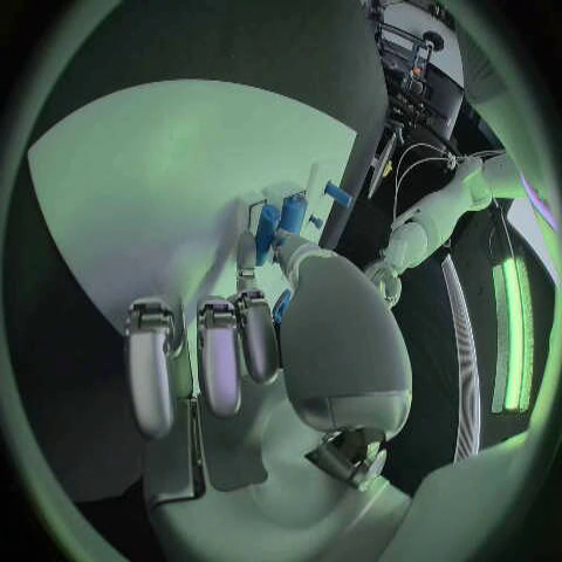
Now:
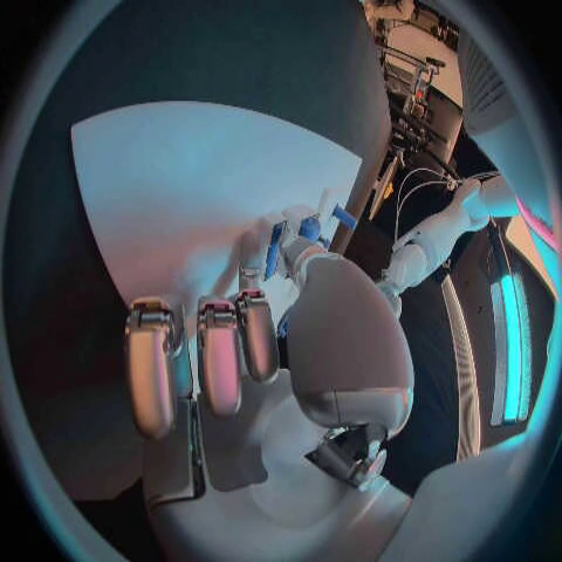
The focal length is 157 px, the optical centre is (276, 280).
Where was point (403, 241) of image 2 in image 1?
[402, 219]
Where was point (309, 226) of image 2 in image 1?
[294, 204]
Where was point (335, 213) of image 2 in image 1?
[328, 191]
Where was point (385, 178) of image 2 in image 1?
[384, 155]
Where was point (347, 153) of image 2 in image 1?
[339, 126]
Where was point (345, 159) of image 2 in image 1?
[338, 133]
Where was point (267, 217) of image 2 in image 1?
[246, 198]
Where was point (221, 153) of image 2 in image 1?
[181, 134]
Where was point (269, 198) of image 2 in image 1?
[247, 177]
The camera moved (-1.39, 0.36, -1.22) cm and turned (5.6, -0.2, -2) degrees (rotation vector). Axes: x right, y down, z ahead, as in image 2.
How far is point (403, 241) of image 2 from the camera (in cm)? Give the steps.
Same point in image 1: (402, 219)
Lens distortion: too large to triangulate
Estimated depth ≈ 34.2 cm
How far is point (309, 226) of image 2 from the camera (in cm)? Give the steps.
Same point in image 1: (294, 204)
Lens distortion: too large to triangulate
Estimated depth ≈ 14.9 cm
